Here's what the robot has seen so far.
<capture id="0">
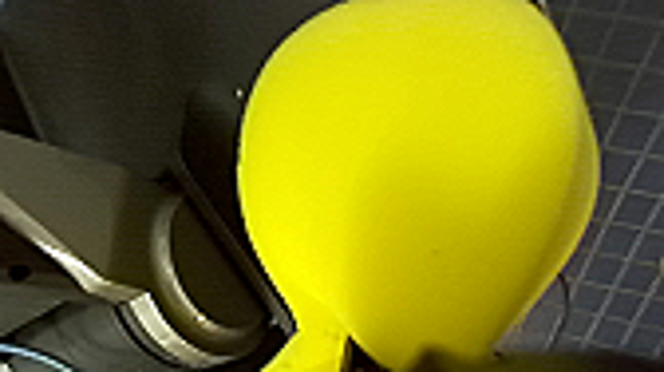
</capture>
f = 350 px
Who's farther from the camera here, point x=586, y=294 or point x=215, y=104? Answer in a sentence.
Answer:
From the camera's viewpoint, the farther of point x=586, y=294 and point x=215, y=104 is point x=586, y=294.
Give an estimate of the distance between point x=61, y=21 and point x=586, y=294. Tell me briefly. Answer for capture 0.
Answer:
Straight-line distance, point x=61, y=21 to point x=586, y=294: 76.6 cm.
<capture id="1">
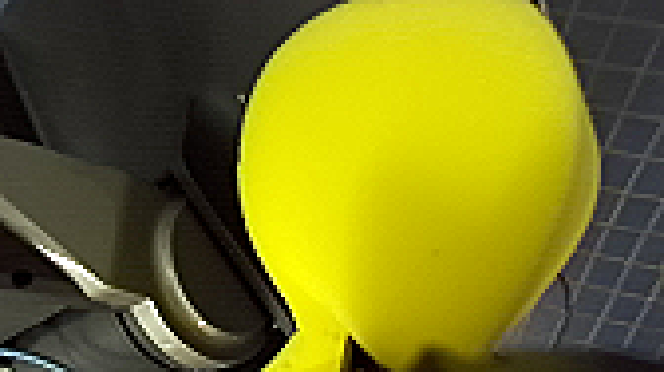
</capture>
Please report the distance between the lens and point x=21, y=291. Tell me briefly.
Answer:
The depth of point x=21, y=291 is 15.8 cm.
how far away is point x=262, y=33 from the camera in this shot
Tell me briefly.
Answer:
Point x=262, y=33 sits 22.7 cm from the camera.
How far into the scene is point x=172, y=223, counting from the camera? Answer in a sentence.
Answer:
In this image, the depth of point x=172, y=223 is roughly 21.1 cm.
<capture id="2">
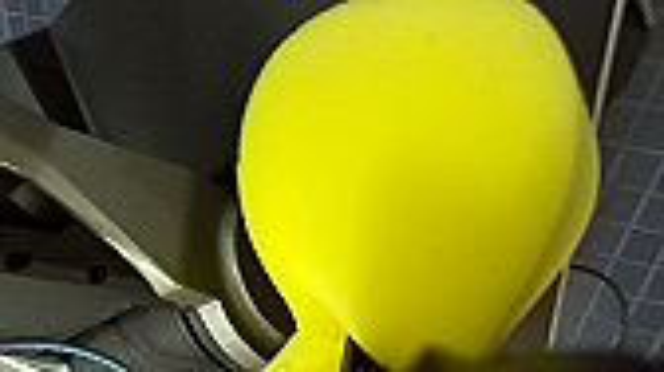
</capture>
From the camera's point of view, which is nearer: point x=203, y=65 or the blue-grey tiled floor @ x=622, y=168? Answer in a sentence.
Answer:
Of the two, point x=203, y=65 and the blue-grey tiled floor @ x=622, y=168, the one nearest the camera is point x=203, y=65.
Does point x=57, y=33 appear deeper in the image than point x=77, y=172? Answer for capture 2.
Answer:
yes
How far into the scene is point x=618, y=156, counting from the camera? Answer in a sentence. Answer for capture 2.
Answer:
By my estimate, point x=618, y=156 is 44.6 cm from the camera.
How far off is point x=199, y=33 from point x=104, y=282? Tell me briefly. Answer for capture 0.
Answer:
The 3D distance between point x=104, y=282 and point x=199, y=33 comes to 17.3 cm.
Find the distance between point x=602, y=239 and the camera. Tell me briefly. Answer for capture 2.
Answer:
The image puts point x=602, y=239 at a depth of 48.4 cm.
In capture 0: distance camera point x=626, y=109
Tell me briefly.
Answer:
From the lens, point x=626, y=109 is about 44.0 cm away.
